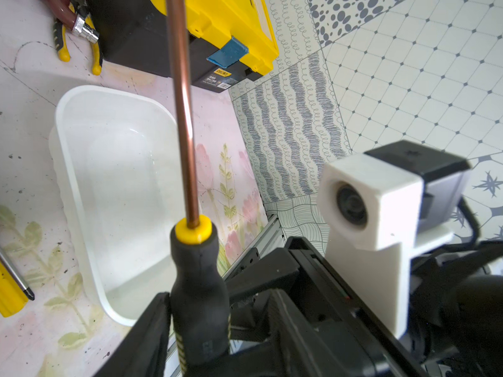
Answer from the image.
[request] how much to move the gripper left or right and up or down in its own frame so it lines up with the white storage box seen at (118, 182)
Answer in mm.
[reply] 142 to the left / 45 down
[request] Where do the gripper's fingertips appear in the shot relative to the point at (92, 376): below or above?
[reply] above
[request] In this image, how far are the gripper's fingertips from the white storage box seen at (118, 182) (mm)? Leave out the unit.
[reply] 252
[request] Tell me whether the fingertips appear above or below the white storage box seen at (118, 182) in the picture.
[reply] below
